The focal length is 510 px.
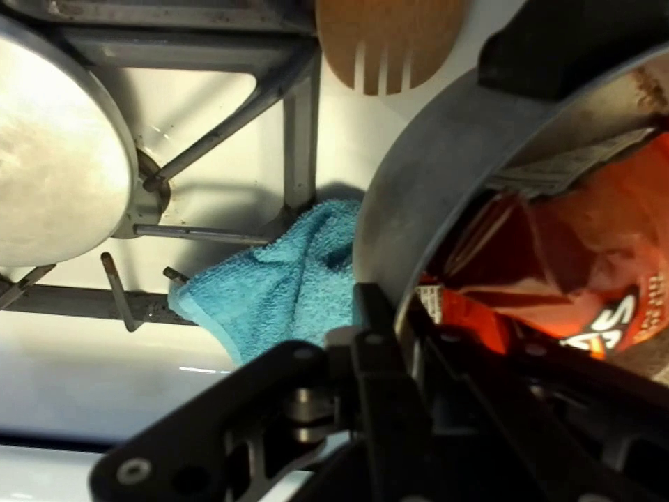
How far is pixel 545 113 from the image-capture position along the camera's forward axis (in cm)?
12.2

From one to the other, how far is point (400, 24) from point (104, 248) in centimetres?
25.6

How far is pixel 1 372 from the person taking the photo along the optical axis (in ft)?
1.329

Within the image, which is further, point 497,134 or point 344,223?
point 344,223

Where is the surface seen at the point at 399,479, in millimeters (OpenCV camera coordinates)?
(9, 33, 75)

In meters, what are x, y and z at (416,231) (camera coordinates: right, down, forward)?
(0.022, -0.005, 0.140)

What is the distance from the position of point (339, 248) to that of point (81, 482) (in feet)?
0.752

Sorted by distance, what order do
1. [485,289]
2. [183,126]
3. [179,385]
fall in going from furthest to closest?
[179,385] > [183,126] > [485,289]

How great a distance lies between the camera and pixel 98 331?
0.406 metres

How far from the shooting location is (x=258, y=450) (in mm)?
103

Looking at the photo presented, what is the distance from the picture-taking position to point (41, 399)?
1.297 ft

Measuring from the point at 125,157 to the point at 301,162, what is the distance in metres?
0.094

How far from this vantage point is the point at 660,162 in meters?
0.169

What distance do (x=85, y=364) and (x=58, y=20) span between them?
0.293 metres

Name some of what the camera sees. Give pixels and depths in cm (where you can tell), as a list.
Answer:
- teal cloth [283, 286]: 31.1 cm
- crumpled orange-red snack bag [583, 265]
- grey metal pot [437, 160]: 14.4 cm
- metal lid [47, 132]: 23.0 cm
- slotted wooden spatula [388, 42]: 23.6 cm

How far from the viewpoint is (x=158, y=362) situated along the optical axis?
1.392ft

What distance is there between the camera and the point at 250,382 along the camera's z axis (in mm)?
107

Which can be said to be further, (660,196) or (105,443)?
(105,443)
